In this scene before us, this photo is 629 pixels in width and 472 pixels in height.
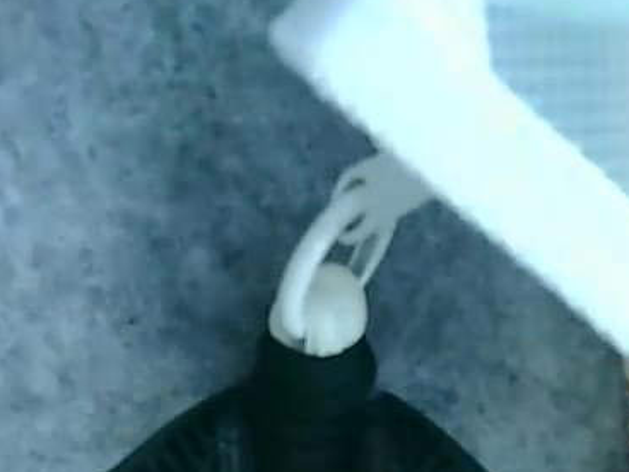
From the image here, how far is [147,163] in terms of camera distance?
0.395 feet

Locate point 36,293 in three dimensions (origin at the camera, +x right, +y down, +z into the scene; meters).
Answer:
(-0.045, 0.009, 0.126)

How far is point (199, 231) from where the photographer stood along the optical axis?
0.122 metres

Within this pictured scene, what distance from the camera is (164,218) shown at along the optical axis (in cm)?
12.2

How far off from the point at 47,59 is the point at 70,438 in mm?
61

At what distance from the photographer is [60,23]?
11.8 cm

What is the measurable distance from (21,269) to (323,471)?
58 mm

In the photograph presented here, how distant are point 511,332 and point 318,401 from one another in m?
0.033

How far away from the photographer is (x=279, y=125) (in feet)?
0.383

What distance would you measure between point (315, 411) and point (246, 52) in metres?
0.054

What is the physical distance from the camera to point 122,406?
12.8cm

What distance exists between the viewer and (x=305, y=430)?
111mm

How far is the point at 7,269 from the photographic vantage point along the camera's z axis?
126mm

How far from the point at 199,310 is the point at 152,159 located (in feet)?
0.081

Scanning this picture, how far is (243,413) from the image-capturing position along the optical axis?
11.7 cm

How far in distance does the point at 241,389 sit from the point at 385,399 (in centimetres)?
2.3

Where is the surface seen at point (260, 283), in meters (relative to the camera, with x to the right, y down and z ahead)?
(-0.009, 0.007, 0.123)

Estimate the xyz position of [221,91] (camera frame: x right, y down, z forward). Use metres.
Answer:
(-0.014, -0.022, 0.117)
